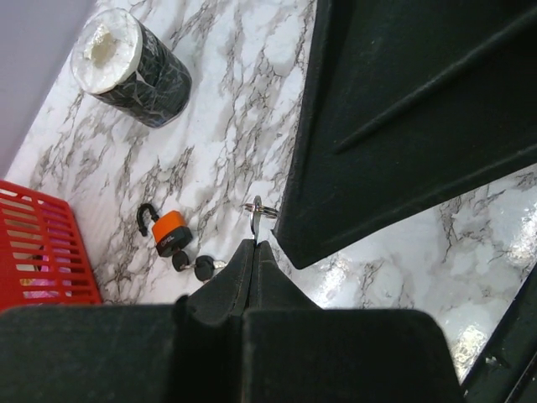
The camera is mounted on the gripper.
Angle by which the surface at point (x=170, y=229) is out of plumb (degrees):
76
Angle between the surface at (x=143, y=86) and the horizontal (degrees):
89
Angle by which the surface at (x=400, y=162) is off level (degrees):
29
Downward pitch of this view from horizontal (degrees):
66
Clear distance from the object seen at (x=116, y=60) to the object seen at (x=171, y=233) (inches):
4.2
